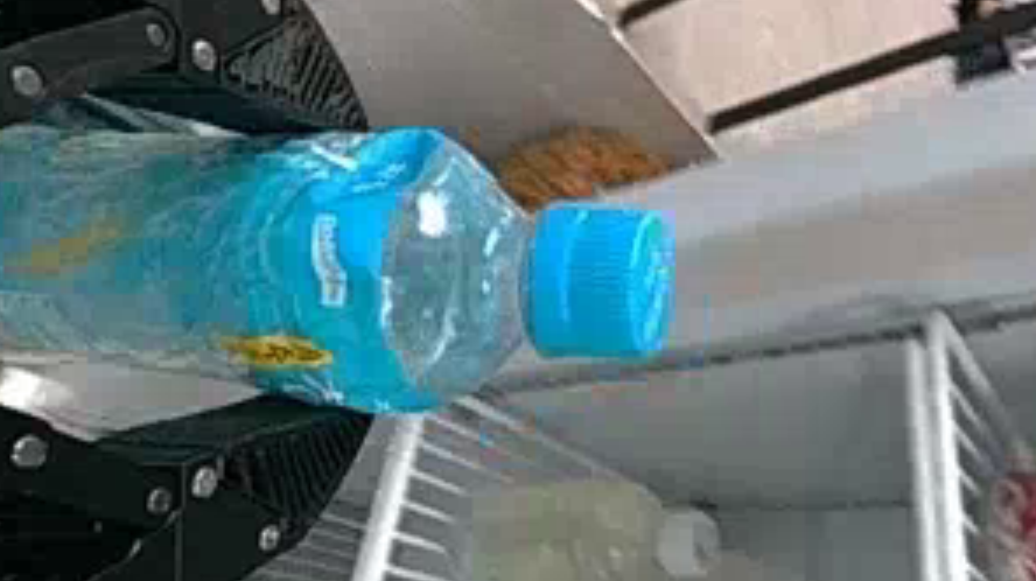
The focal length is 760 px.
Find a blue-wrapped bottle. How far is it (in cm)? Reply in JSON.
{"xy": [323, 267], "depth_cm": 14.6}
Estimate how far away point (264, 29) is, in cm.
15.0
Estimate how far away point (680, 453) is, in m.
0.53
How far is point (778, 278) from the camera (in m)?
0.31
